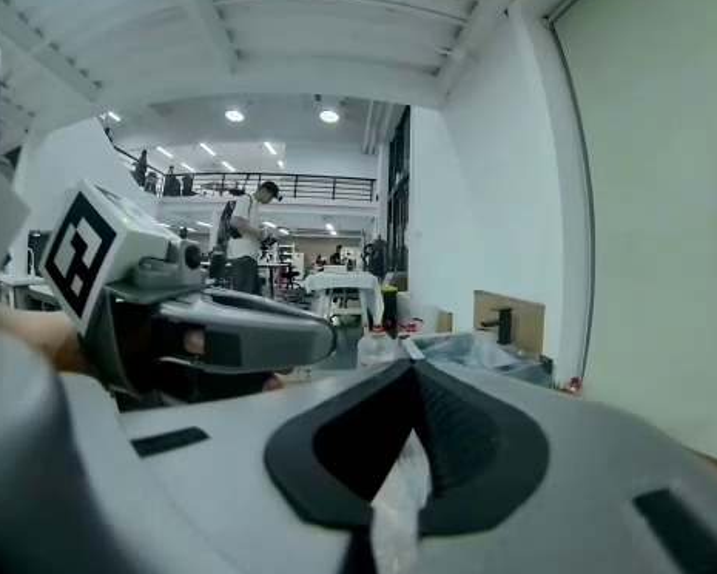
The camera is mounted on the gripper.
1. what is distance of the spot at pixel (467,323) to the camera
Tell me briefly.
Approximately 1.47 m.
2. How much more distant than the spot at pixel (562,187) is the spot at pixel (315,168)? Tell me briefly.
Estimated 4.47 m.
3. I want to know how far the spot at pixel (451,218) is from the camera. Tell me briefly.
1.70 m or so.
4. Which is more close to camera, the spot at pixel (410,239) or the spot at pixel (600,133)? Tell me briefly.
The spot at pixel (600,133) is the nearer one.
5. Based on this photo, what's the distance between the spot at pixel (451,218) and the spot at pixel (289,114)? Tell me briefly.
Best guess: 5.31 m.
6. Depth to the spot at pixel (289,114), please. Tell me briefly.
I'd estimate 4.73 m.
